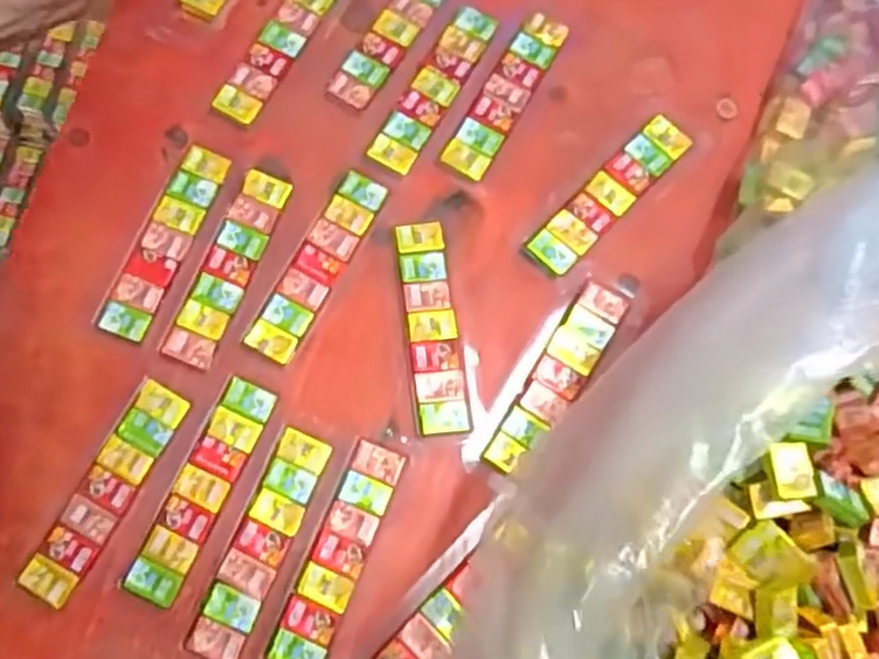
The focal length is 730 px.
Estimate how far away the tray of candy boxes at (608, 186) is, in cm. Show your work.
Endpoints: (676, 125), (538, 266)
True span ≈ 11.3 cm
Span in pixels = √((676 - 538)² + (266 - 125)²) = 197 px
Depth = focal length × true span / span in pixels = 730 × 11.3 / 197 = 41.9 cm
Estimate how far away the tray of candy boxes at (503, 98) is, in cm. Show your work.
Endpoints: (552, 19), (455, 174)
True span ≈ 10.8 cm
Span in pixels = √((552 - 455)² + (174 - 19)²) = 183 px
Depth = focal length × true span / span in pixels = 730 × 10.8 / 183 = 43.1 cm
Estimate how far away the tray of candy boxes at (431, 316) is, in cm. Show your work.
Endpoints: (421, 221), (445, 436)
True span ≈ 11.7 cm
Span in pixels = √((445 - 421)² + (436 - 221)²) = 216 px
Depth = focal length × true span / span in pixels = 730 × 11.7 / 216 = 39.5 cm
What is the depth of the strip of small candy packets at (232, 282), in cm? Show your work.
Endpoints: (272, 174), (182, 363)
True span ≈ 11.5 cm
Span in pixels = √((272 - 182)² + (363 - 174)²) = 209 px
Depth = focal length × true span / span in pixels = 730 × 11.5 / 209 = 40.2 cm
